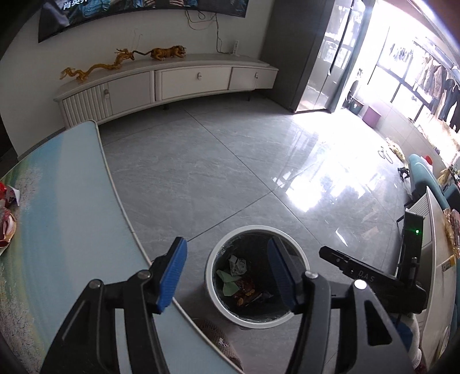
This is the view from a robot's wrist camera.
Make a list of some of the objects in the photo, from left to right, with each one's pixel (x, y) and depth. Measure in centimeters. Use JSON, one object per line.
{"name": "white tv cabinet", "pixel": [141, 84], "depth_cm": 82.5}
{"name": "golden dragon figurine", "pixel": [159, 54], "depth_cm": 83.2}
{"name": "golden tiger figurine", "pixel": [159, 54], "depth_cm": 83.0}
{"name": "green paper scrap", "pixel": [226, 277], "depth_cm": 49.1}
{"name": "green paper scrap", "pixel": [229, 288], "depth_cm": 48.3}
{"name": "crumpled plastic wrapper", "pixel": [238, 266], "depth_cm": 49.5}
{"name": "white trash can", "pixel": [249, 243], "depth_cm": 45.9}

